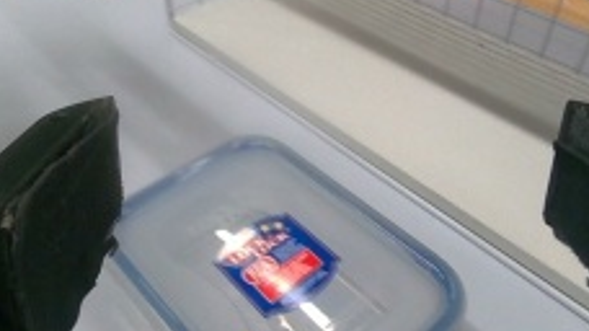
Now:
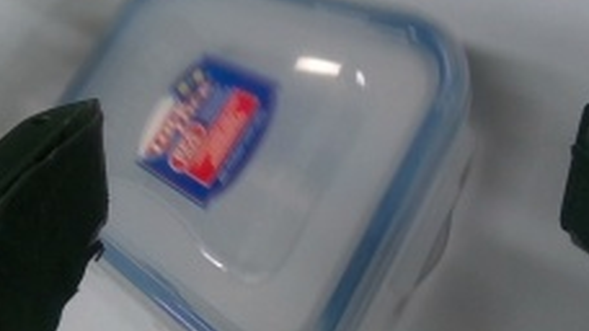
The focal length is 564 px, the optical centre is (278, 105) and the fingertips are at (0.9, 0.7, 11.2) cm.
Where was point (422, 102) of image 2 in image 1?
[433, 313]
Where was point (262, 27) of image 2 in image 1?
[333, 217]
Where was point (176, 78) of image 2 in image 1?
[260, 220]
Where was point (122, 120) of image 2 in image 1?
[206, 228]
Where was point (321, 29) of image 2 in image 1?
[375, 239]
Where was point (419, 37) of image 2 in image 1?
[438, 273]
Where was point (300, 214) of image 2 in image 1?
out of view
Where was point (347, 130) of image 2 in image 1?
[380, 310]
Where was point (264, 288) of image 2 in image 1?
out of view
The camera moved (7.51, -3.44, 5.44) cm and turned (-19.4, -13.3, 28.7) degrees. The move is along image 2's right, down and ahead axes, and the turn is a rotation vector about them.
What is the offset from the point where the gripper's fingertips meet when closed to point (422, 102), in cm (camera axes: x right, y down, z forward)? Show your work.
Match in image 1: (433, 313)
Lens distortion: small
Without the rotation = (433, 313) rotated by (19.4, 13.3, -28.7) degrees = (614, -7)
Shift in x = 614 - 422 = 192 px
Pixels from centre = 614 - 278 = 336 px
Depth = (focal length * move right - pixels from centre * move ahead) / shift = (564 * 7.51 - 336 * 5.44) / 192 = (4235.64 - 1827.84) / 192 = 2407.8 / 192 = 12.5 cm
Right of the camera = (x - centre x) * depth / focal length = (422 - 278) * 12.5 / 564 = 3.2 cm
Down from the camera = (y - centre y) * depth / focal length = (102 - 105) * 12.5 / 564 = -0.1 cm
From the fingertips = (right, down, depth) - fingertips = (3.2, -0.1, 12.5) - (0.9, 0.7, 11.2) = (2.3, -0.8, 1.3) cm
If I closed now, would that point be between the fingertips? no
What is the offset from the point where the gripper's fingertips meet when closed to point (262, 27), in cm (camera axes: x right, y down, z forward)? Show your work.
Match in image 1: (333, 217)
Lens distortion: small
Without the rotation = (333, 217) rotated by (19.4, 13.3, -28.7) degrees = (468, -45)
Shift in x = 468 - 262 = 206 px
Pixels from centre = 468 - 278 = 190 px
Depth = (focal length * move right - pixels from centre * move ahead) / shift = (564 * 7.51 - 190 * 5.44) / 206 = (4235.64 - 1033.6) / 206 = 3202.04 / 206 = 15.5 cm
Right of the camera = (x - centre x) * depth / focal length = (262 - 278) * 15.5 / 564 = -0.4 cm
Down from the camera = (y - centre y) * depth / focal length = (27 - 105) * 15.5 / 564 = -2.1 cm
From the fingertips = (right, down, depth) - fingertips = (-0.4, -2.1, 15.5) - (0.9, 0.7, 11.2) = (-1.3, -2.8, 4.3) cm
If I closed now, would that point be between the fingertips? no
